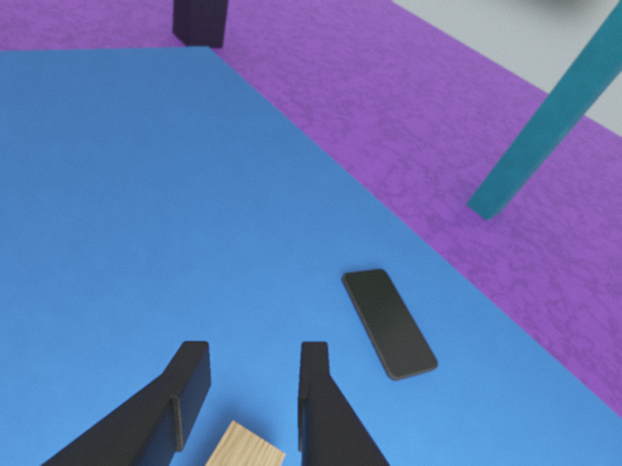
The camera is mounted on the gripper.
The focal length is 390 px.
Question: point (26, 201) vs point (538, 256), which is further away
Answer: point (538, 256)

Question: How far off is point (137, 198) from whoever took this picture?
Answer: 19in

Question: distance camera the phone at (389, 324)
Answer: 18in

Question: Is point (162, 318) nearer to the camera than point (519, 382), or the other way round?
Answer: point (162, 318)

